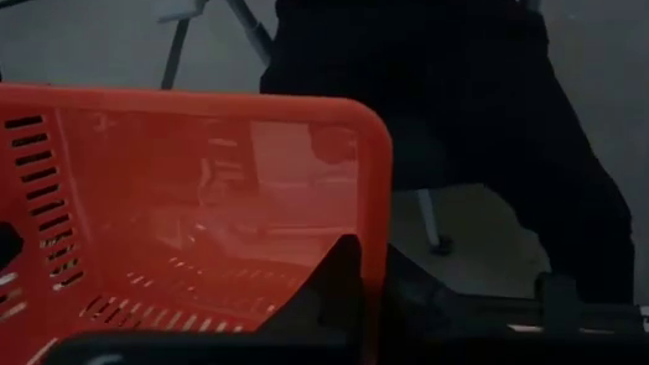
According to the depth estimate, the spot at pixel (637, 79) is 1.052 meters from the camera.
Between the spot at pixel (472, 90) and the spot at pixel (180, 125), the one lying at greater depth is the spot at pixel (472, 90).
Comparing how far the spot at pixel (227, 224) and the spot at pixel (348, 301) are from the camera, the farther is the spot at pixel (227, 224).
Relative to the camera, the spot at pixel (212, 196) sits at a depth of 0.176 meters.
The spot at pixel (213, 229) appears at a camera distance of 0.179 meters.
